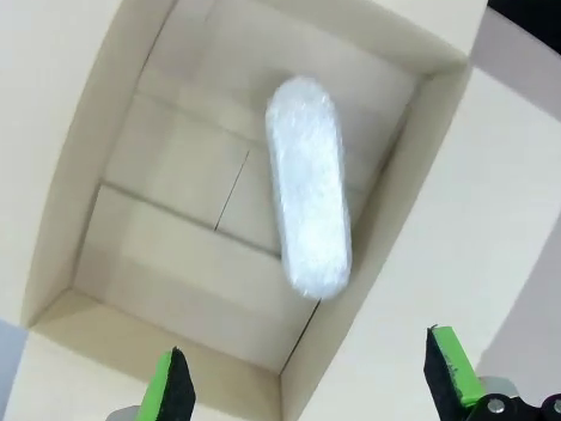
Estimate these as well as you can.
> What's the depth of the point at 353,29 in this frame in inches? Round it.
13 inches.
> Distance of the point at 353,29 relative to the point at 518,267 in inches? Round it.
9 inches.
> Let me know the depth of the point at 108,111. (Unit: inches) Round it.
14 inches.
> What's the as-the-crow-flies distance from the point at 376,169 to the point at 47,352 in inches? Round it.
14 inches.
